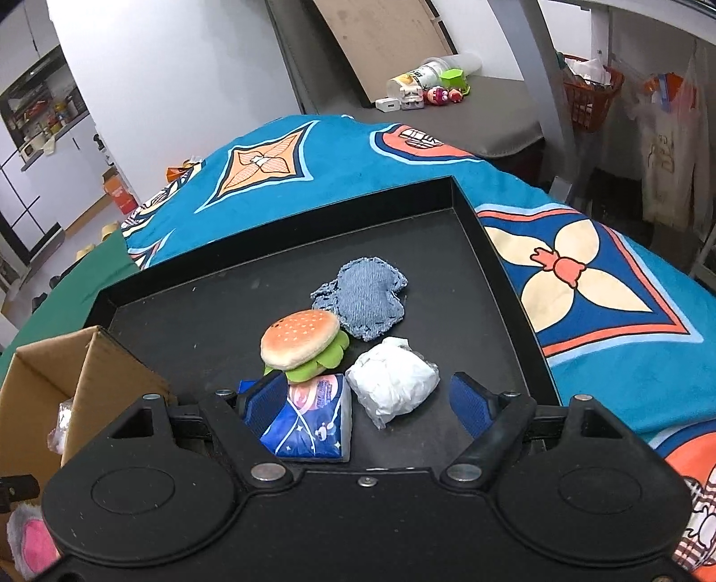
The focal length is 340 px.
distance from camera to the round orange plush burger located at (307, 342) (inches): 7
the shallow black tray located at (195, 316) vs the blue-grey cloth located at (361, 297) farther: shallow black tray
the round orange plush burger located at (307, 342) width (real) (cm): 5
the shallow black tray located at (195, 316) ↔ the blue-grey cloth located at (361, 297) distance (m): 0.16
